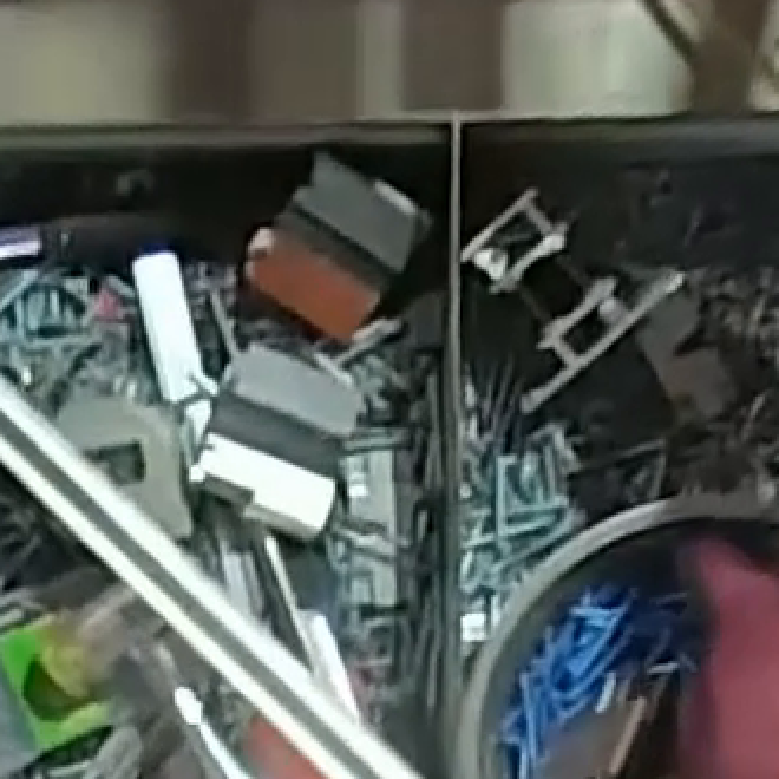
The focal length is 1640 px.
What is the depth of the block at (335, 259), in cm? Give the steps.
Edge pixels: (381, 179), (290, 315)
Physical size ≈ 7.2 cm
Apparent size = √((381 − 290)² + (315 − 179)²) = 164 px
Depth = focal length × physical size / apparent size = 1640 × 7.2 / 164 = 72.0 cm
